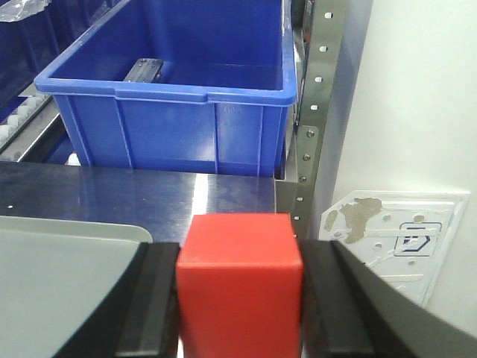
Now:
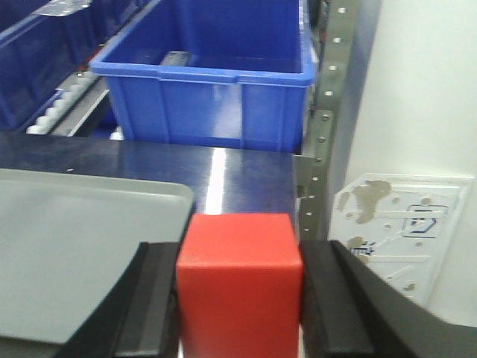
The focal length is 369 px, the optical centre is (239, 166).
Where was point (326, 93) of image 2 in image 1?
[310, 107]
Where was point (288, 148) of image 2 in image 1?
[268, 172]
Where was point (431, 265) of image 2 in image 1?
[424, 284]
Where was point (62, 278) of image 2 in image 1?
out of view
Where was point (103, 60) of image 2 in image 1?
[51, 75]
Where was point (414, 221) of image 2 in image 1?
[406, 240]
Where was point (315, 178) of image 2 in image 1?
[300, 198]
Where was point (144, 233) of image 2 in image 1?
[91, 292]
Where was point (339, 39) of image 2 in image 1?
[325, 48]
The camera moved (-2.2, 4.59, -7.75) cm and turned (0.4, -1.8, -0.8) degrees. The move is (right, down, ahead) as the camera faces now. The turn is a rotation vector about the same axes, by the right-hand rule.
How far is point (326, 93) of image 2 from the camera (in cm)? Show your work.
In image 1: (310, 107)
Lens distortion: small
Without the rotation = (310, 107) rotated by (-0.4, 1.8, 0.8) degrees = (323, 110)
Disparity in y = 110 − 93 = 17 px
Pixels from centre = 110 − 166 = -56 px
Depth = (focal length × move down − pixels from centre × move ahead) ÷ disparity = (369 × 4.59 − (-56) × (-7.75)) ÷ 17 = (1693.71 − 434) ÷ 17 = 1259.71 ÷ 17 = 74.1 cm
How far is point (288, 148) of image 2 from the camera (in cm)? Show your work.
In image 1: (268, 172)
Lens distortion: small
Without the rotation = (268, 172) rotated by (-0.4, 1.8, 0.8) degrees = (280, 175)
Disparity in y = 175 − 148 = 27 px
Pixels from centre = 175 − 166 = 9 px
Depth = (focal length × move down − pixels from centre × move ahead) ÷ disparity = (369 × 4.59 − 9 × (-7.75)) ÷ 27 = (1693.71 − (-69.75)) ÷ 27 = 1763.46 ÷ 27 = 65.3 cm
